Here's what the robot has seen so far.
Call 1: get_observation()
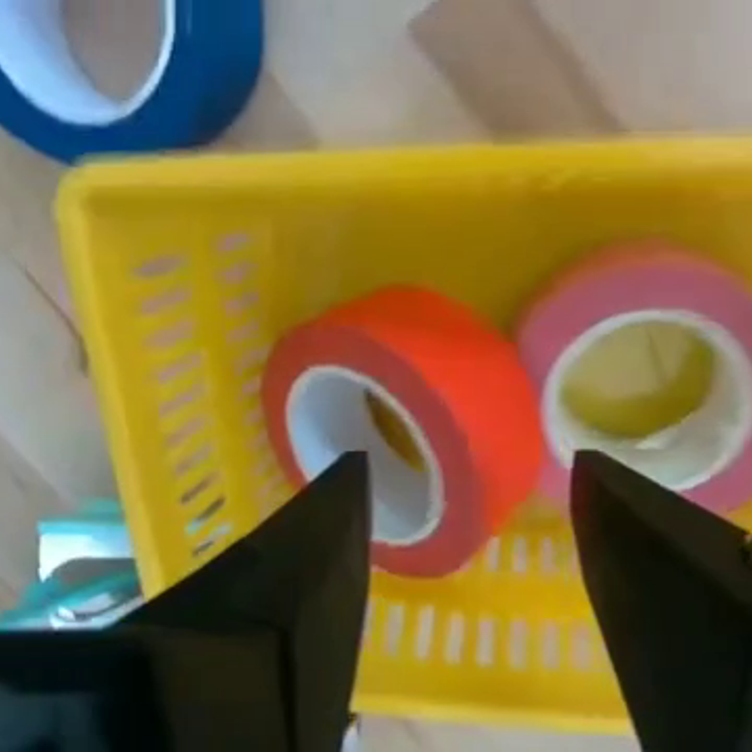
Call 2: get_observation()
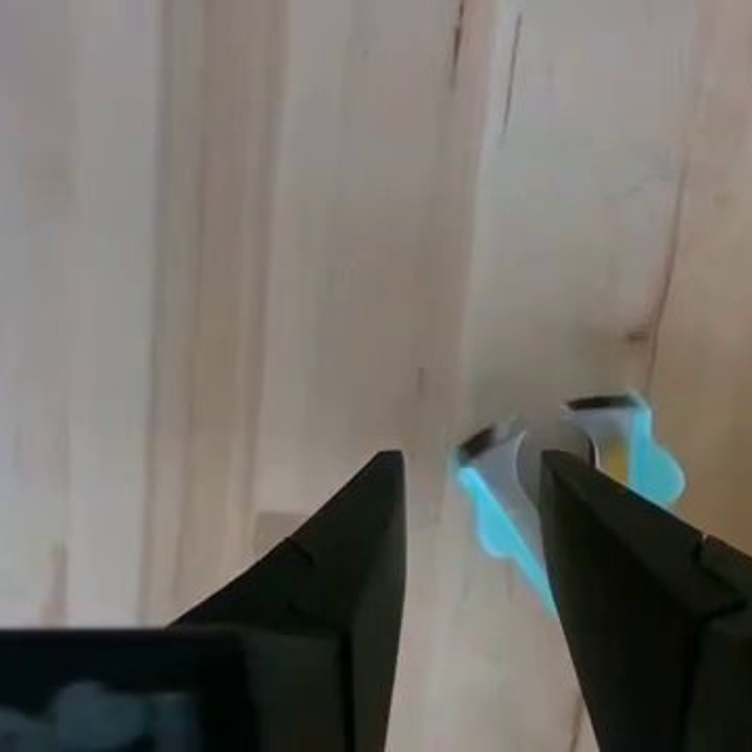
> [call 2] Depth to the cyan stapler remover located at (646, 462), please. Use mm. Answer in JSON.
{"answer_mm": 154}
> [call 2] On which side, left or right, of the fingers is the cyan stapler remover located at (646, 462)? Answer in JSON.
{"answer": "right"}
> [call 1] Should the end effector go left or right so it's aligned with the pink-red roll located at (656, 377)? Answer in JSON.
{"answer": "right"}
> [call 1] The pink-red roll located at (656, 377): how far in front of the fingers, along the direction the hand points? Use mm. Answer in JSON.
{"answer_mm": 56}
